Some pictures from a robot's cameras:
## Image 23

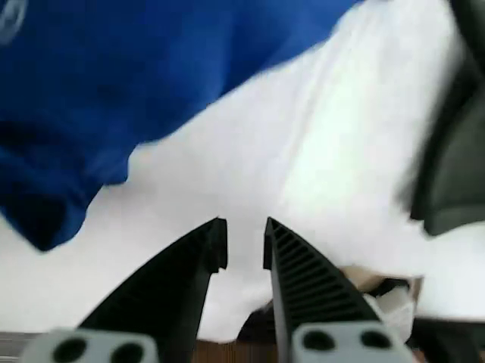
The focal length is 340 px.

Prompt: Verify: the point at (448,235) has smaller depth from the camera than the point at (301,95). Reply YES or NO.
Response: NO

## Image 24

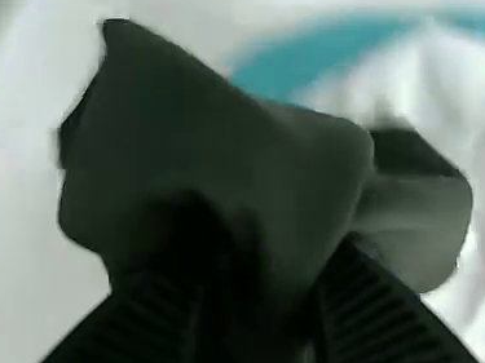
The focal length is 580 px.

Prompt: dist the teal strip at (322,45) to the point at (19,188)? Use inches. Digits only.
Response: 8.0

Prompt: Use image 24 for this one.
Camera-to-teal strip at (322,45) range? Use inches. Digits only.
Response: 12.0

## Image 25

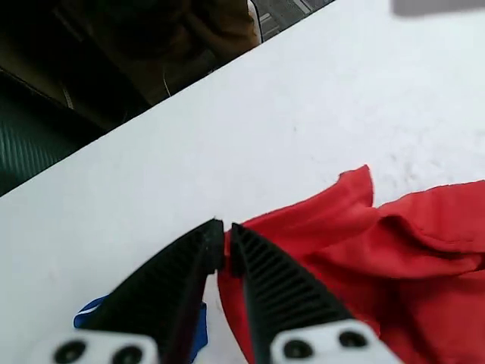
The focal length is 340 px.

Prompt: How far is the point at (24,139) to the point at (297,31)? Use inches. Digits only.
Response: 39.5

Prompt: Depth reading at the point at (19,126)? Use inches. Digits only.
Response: 43.6

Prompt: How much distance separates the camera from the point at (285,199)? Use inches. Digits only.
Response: 15.4

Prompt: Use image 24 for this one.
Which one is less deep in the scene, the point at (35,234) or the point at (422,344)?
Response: point at (422,344)

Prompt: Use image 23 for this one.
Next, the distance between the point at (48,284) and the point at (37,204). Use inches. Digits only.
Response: 4.6

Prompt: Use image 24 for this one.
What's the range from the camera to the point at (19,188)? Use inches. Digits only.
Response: 14.6

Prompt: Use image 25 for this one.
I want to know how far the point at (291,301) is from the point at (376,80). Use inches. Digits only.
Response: 15.6

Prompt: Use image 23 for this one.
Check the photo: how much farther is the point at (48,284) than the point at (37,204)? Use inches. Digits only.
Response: 3.6

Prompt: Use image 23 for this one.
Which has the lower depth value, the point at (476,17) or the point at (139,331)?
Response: point at (139,331)

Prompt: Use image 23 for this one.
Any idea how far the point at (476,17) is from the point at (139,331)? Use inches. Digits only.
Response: 6.9

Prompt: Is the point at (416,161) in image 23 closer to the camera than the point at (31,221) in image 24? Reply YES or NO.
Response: YES

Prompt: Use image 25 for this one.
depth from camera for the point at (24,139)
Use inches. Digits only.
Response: 43.7

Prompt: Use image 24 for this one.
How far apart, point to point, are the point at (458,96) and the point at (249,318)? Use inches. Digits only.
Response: 5.6

